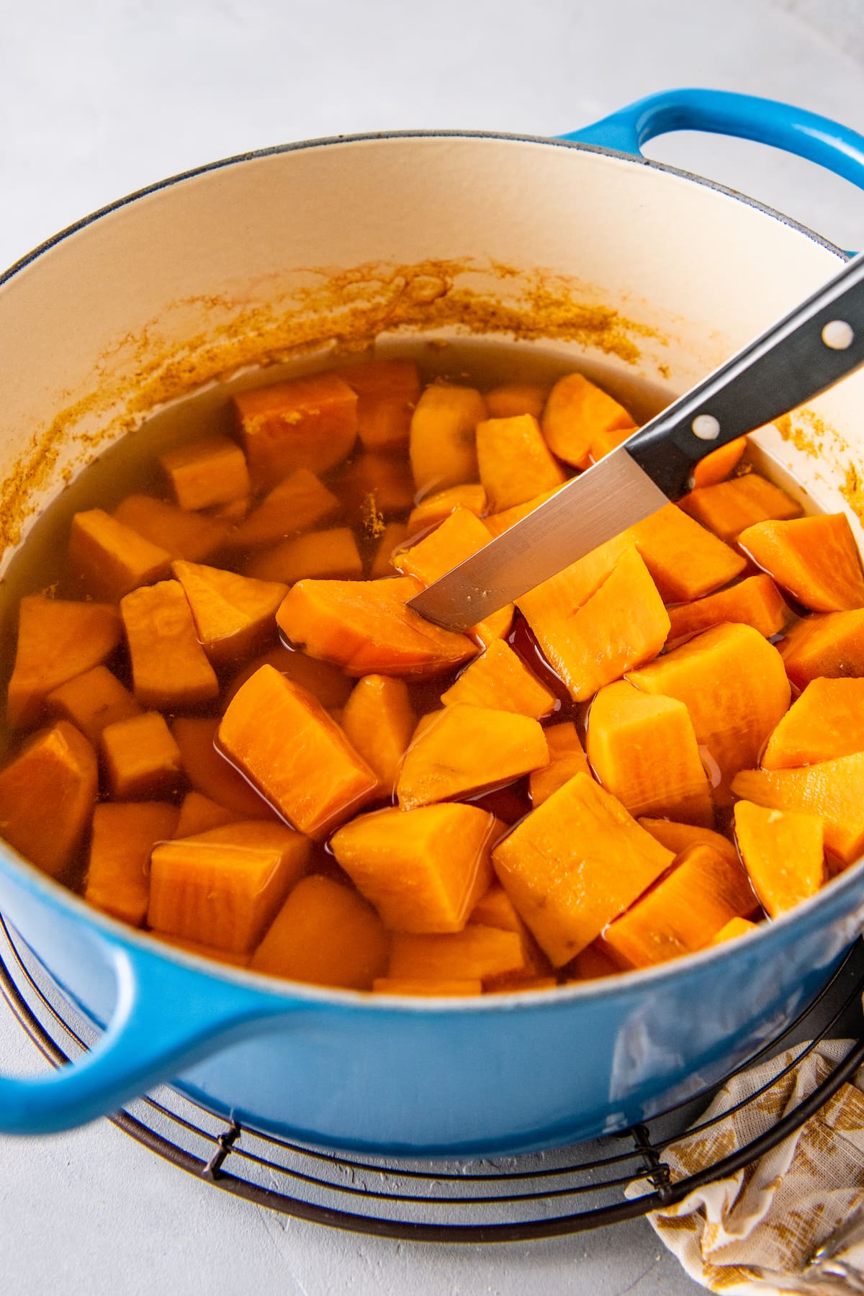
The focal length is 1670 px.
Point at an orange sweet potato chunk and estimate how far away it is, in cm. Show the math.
Location: (369, 628)
Endpoints: (281, 605), (476, 652)
Apparent span = √((476 − 281)² + (652 − 605)²) = 201 px
Physical span ≈ 5.9 cm
Distance = focal length × physical span / apparent span = 1670 × 5.9 / 201 = 49.0 cm
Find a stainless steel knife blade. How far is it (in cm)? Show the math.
Location: (543, 542)
Endpoints: (426, 620), (646, 474)
Apparent span = √((646 − 426)² + (620 − 474)²) = 264 px
Physical span ≈ 7.2 cm
Distance = focal length × physical span / apparent span = 1670 × 7.2 / 264 = 45.5 cm
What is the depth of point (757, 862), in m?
0.440
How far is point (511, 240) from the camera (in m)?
0.571
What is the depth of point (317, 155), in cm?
53.1
